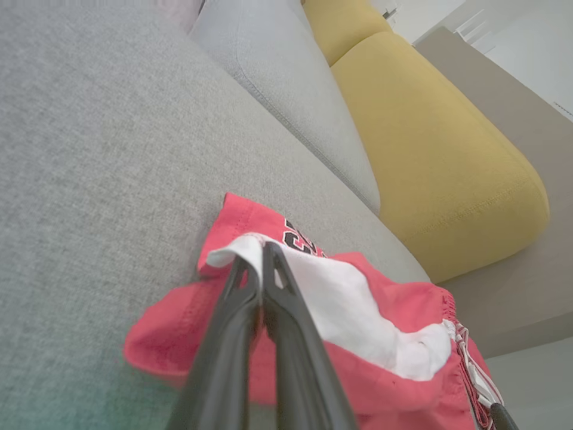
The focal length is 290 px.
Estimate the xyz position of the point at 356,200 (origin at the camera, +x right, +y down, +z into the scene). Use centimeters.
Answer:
(10.9, -2.2, 47.1)

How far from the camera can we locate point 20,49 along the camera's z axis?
12.1 centimetres

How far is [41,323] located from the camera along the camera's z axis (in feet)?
0.28

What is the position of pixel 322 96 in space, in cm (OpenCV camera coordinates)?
(8.5, -28.7, 73.1)

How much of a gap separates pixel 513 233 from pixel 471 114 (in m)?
0.35

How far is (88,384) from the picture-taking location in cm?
8.7

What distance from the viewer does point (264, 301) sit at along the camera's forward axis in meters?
0.08

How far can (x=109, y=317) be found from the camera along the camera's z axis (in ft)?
0.33

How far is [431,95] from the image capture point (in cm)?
97.9

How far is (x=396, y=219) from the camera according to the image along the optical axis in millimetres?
821

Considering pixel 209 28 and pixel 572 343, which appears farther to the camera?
pixel 572 343

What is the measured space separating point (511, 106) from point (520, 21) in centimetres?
87.4

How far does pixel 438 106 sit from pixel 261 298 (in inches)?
40.84

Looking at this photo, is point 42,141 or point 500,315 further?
point 500,315

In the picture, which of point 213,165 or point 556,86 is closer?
point 213,165

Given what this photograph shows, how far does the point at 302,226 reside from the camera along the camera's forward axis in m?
0.25

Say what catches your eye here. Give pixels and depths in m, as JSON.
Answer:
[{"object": "yellow cushion", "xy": [443, 155], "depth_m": 0.826}]

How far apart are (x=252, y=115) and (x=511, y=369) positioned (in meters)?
1.18
